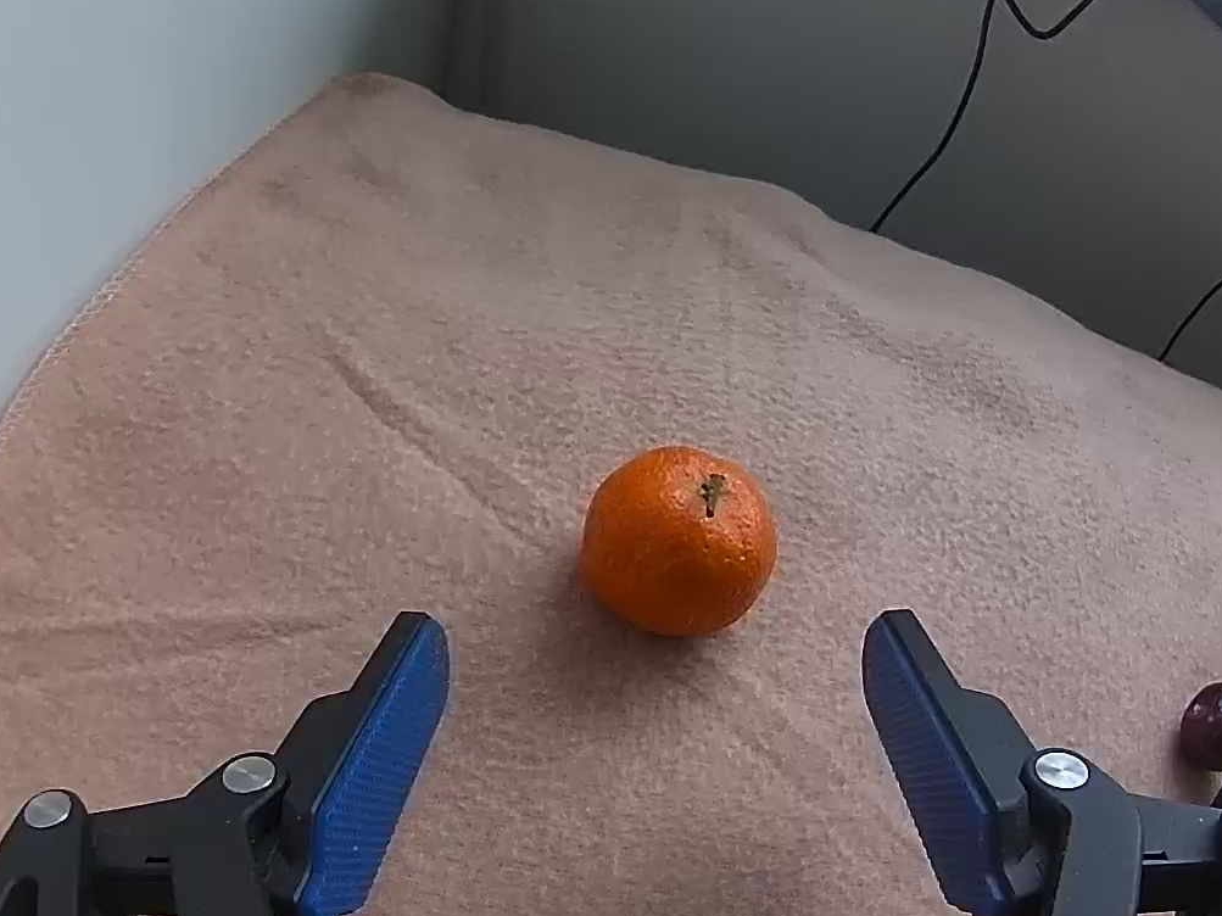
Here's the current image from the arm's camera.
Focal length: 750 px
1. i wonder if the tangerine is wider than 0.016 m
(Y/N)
Y
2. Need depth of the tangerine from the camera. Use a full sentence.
The distance from the camera to the tangerine comes out to 0.128 m.
